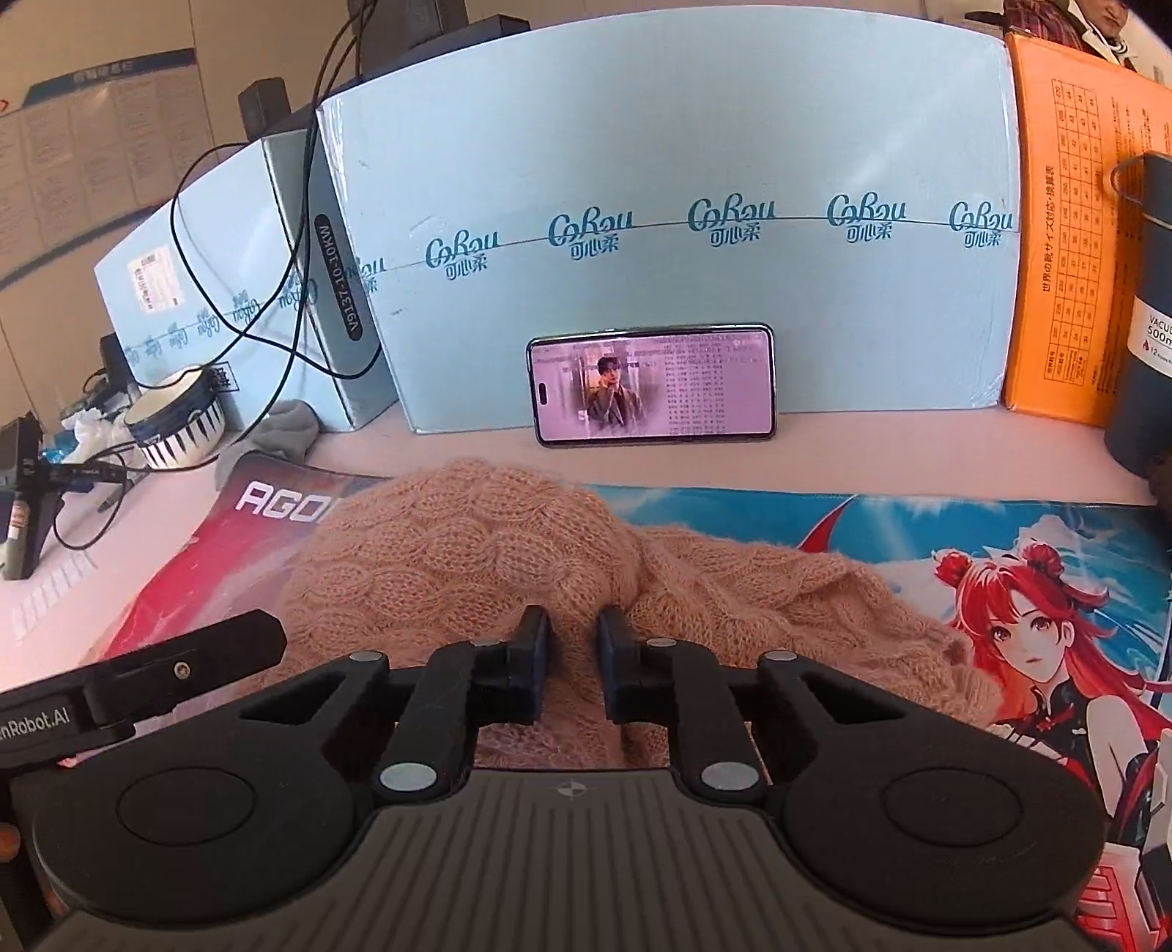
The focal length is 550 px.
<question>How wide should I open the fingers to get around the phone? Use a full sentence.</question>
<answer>Edge to edge, the phone spans 7.5 cm.</answer>
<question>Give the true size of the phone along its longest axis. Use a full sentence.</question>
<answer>End to end, the phone spans about 16.3 cm.</answer>
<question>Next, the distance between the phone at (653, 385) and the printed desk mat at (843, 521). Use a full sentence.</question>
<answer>Between the phone and the printed desk mat, the distance is 14.9 cm.</answer>
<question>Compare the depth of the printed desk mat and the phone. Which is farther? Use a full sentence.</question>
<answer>In this photo, of the printed desk mat and the phone, the more distant one is the phone.</answer>
